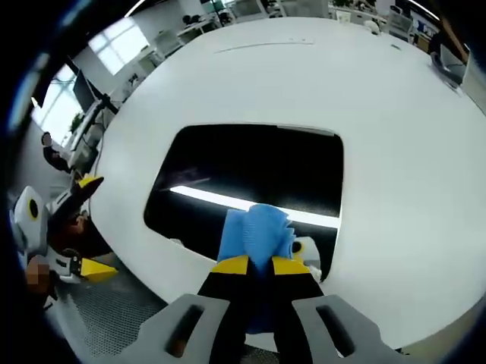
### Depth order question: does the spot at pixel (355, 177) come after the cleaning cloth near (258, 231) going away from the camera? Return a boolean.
true

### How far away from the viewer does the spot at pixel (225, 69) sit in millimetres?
It's 287 millimetres away.

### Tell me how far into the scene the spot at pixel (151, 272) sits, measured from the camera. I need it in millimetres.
Its depth is about 150 millimetres.

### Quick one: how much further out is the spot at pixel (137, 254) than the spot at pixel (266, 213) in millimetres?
48 millimetres.

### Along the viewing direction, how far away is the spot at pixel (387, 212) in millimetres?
Estimated at 113 millimetres.

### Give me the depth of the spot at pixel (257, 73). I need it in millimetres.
It's roughly 247 millimetres from the lens.

